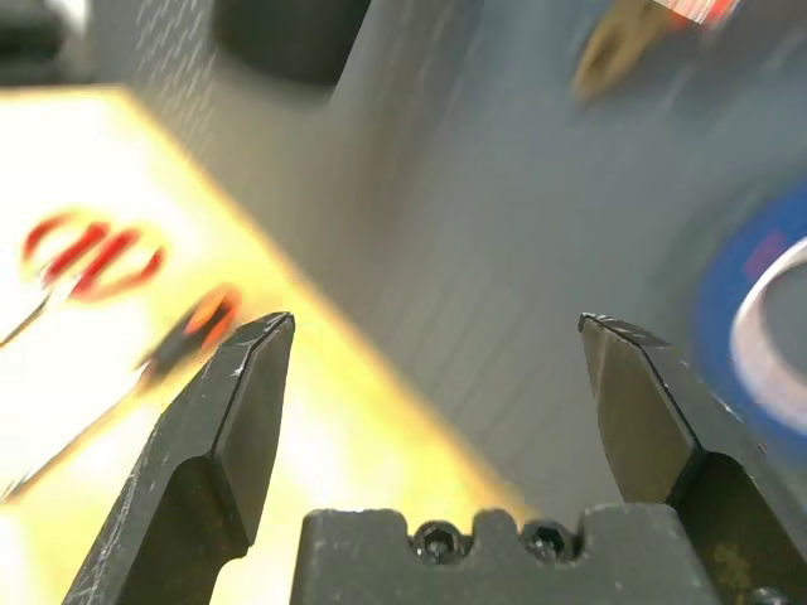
Q: Where would the scissors land, bottom or top, once the image is given a quarter-turn clockwise?
A: top
Q: Should the operator aim the camera further left or right to push the scissors out of the frame sooner?
A: right
